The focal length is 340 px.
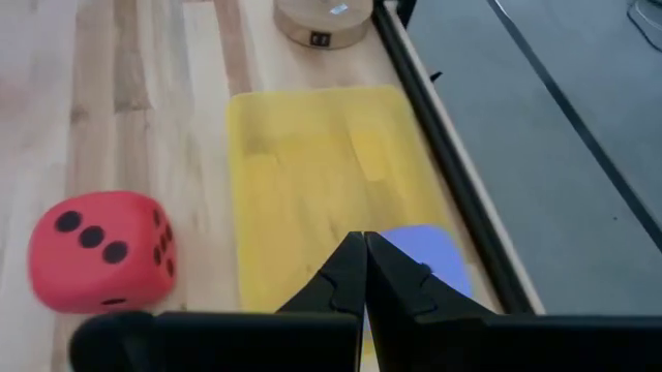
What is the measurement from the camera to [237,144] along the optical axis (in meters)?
0.39

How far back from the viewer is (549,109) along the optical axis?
170.4 cm

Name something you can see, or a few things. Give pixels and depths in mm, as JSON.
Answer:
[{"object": "purple die", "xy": [440, 253], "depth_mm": 273}, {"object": "tray", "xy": [301, 166], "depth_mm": 384}, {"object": "red die", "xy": [98, 251], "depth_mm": 238}]

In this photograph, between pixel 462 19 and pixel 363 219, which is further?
pixel 462 19

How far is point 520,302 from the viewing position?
33.4 cm

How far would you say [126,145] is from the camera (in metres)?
0.37

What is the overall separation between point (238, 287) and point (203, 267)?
0.04 m

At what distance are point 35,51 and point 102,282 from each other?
1.149ft

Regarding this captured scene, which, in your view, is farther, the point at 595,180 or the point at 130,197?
the point at 595,180

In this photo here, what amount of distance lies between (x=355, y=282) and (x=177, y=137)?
36.5 cm

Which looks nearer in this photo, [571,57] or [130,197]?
[130,197]

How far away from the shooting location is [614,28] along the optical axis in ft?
6.90

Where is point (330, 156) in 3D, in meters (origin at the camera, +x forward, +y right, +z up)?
(0.396, -0.002, 0.035)

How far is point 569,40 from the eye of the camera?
1.98 meters

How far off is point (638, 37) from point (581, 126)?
1.00 meters

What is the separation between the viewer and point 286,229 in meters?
0.35

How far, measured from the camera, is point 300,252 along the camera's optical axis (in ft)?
1.12

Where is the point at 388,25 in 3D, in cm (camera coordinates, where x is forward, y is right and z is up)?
(49.2, 8.2, 23.6)
